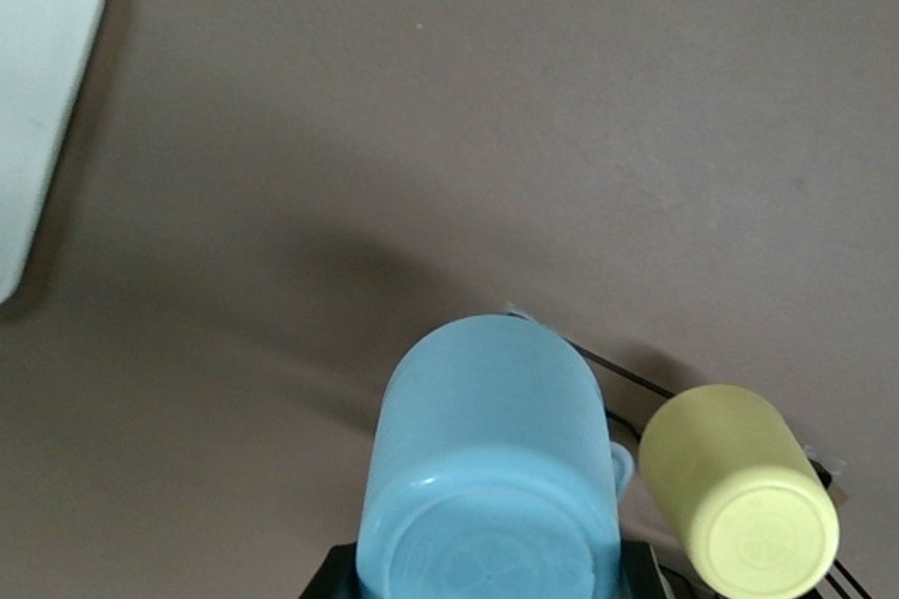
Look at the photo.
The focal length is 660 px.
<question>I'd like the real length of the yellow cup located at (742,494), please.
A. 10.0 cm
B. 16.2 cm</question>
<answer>A</answer>
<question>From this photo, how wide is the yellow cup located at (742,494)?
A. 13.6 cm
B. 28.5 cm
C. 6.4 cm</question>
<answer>C</answer>
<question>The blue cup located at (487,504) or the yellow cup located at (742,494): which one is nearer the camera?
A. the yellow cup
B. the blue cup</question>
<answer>B</answer>
